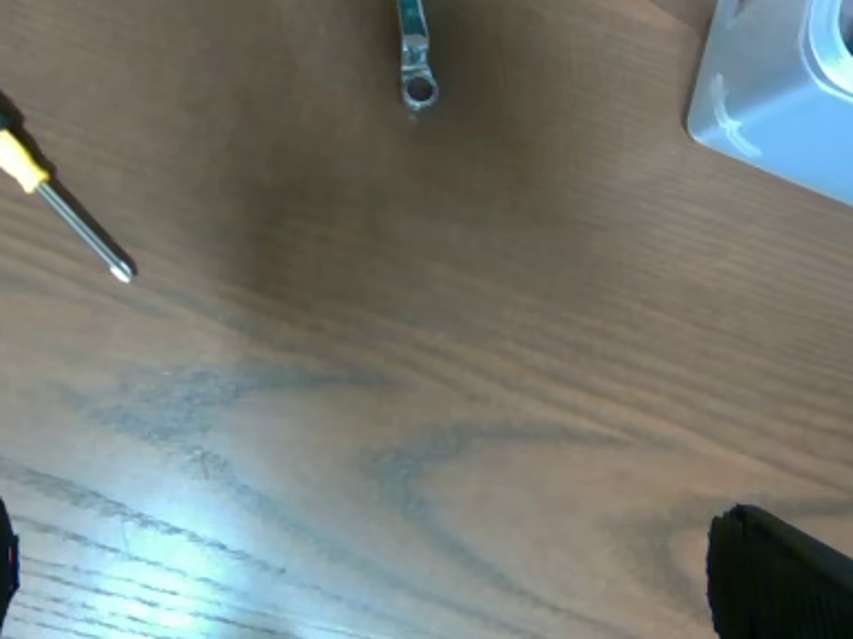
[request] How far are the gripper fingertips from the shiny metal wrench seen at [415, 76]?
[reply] It's 23.4 cm.
